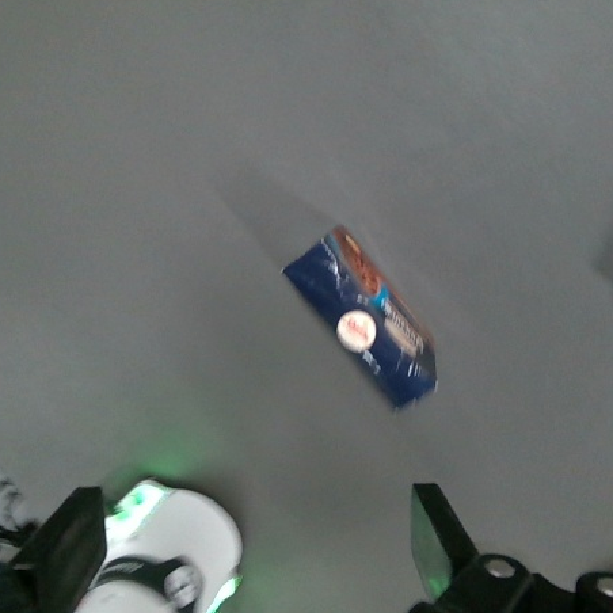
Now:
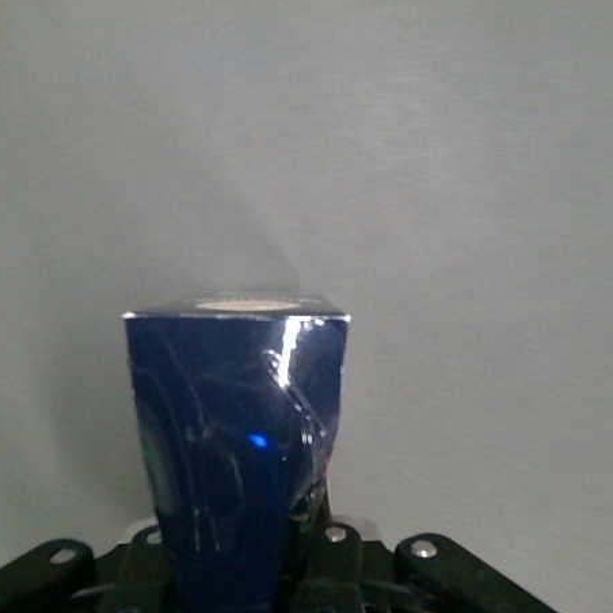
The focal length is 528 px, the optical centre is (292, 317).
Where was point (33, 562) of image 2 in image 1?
on the gripper
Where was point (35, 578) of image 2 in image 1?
on the gripper
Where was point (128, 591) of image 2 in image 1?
on the gripper
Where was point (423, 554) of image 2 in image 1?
on the gripper
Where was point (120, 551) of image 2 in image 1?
on the gripper
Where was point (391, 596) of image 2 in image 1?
on the gripper
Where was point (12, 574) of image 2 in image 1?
on the gripper
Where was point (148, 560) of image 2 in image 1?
on the gripper
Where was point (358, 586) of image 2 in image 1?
on the gripper
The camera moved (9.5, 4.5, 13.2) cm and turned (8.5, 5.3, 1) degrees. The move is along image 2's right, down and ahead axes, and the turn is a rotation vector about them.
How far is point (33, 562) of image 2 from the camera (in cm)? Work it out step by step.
In image 1: it moves with the camera, so can't triangulate
Estimated depth ≈ 10.6 cm
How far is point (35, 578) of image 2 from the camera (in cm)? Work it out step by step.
In image 1: it moves with the camera, so can't triangulate
Estimated depth ≈ 10.2 cm
